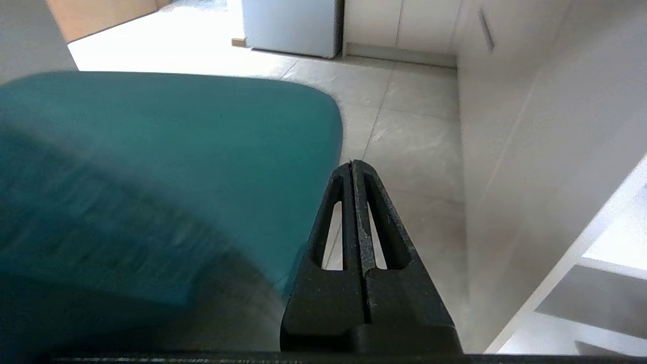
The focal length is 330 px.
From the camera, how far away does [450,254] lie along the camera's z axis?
97.4 centimetres

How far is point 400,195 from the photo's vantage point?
1.164m

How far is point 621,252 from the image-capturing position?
36.7 cm

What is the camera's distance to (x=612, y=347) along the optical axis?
2.152 ft

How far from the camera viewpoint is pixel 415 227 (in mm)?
1048

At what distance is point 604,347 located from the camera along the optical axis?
0.651 metres
